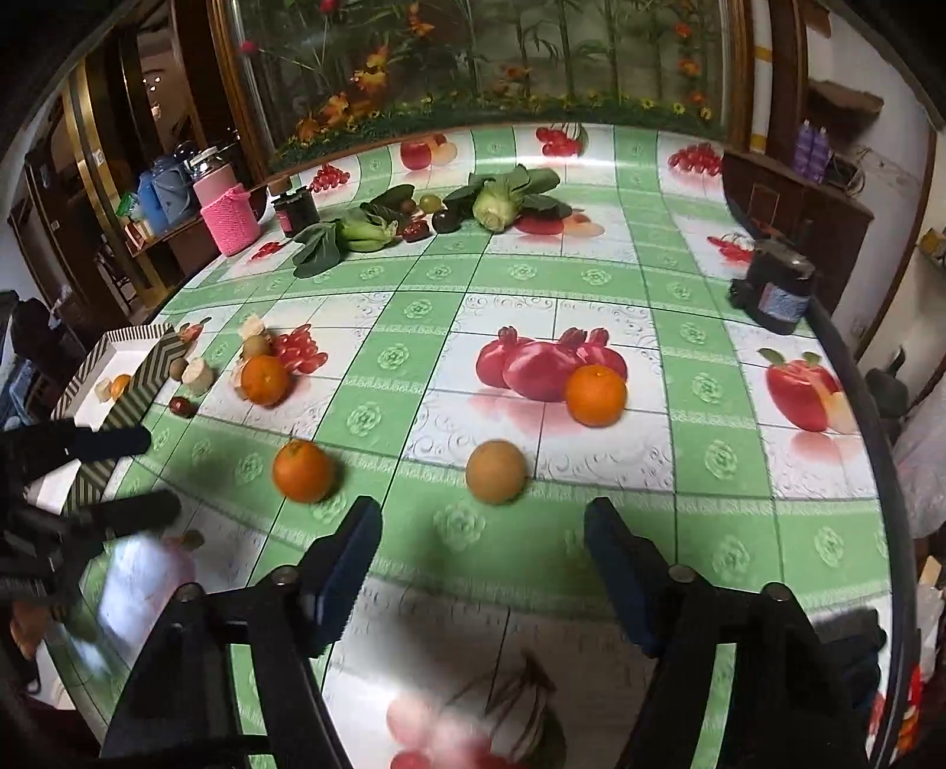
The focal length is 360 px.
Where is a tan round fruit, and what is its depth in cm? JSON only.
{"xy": [497, 474], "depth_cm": 14.6}
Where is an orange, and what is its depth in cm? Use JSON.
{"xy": [596, 393], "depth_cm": 16.5}
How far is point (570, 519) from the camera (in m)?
0.150
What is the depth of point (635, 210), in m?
0.346
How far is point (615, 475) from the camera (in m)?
0.160
